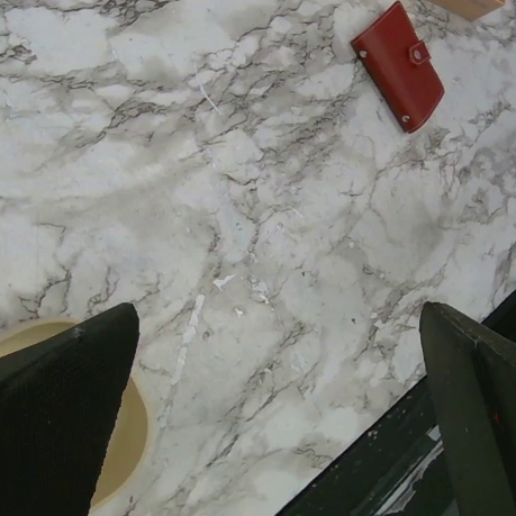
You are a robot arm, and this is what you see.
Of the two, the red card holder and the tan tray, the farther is the red card holder.
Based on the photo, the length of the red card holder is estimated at 0.104 metres.
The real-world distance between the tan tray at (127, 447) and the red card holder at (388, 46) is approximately 0.397 metres.
